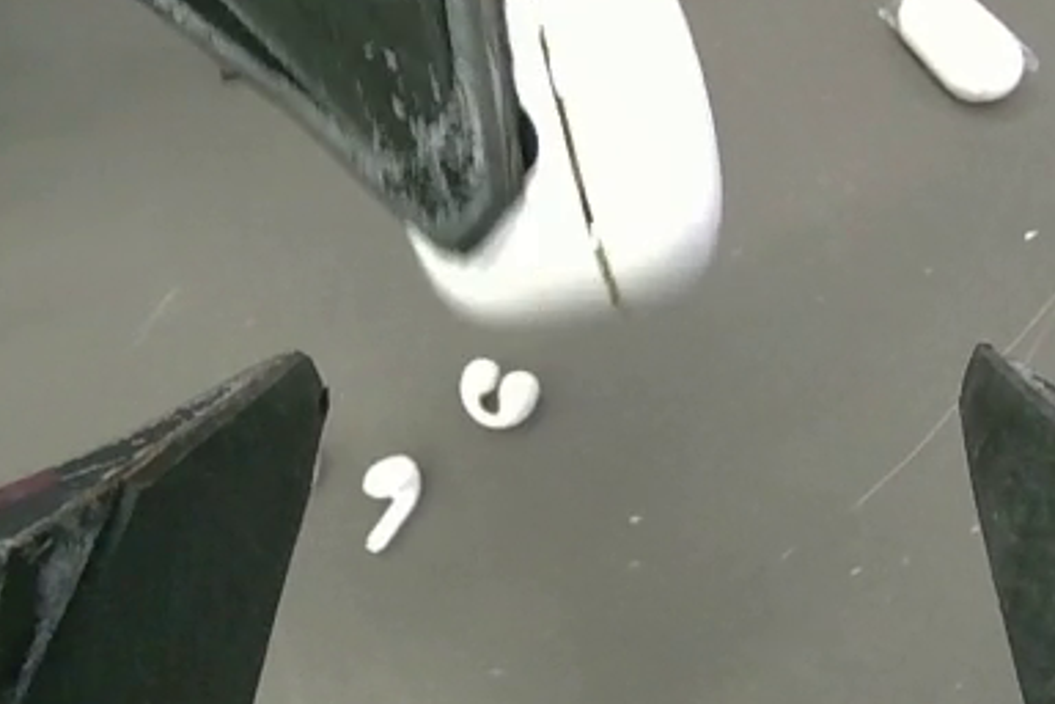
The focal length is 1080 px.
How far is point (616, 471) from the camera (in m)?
0.38
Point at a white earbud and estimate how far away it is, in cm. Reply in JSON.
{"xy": [495, 400], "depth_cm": 39.0}
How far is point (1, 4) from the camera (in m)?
0.47
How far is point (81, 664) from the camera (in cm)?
8.6
